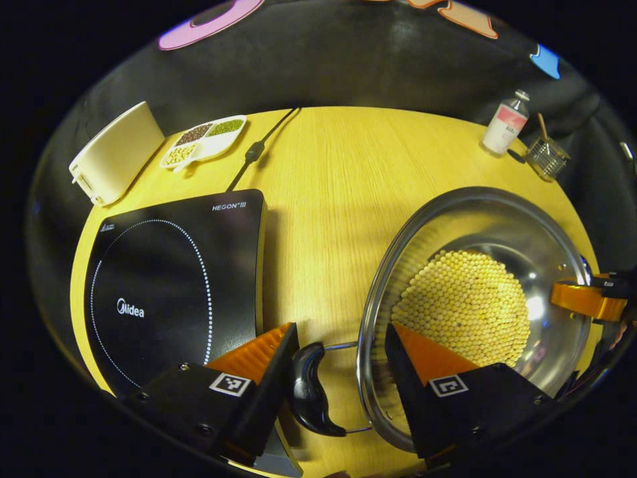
Q1. Estimate depth: the black induction cooktop at (172, 292). Round it. Reply in plain English.
A1. It's 13cm away.

Q2. Estimate depth: the steel pot at (481, 196). Round it. Reply in plain English.
A2. It's 12cm away.

Q3. Estimate depth: point (269, 269). Round it. Reply in plain English.
A3. It's 18cm away.

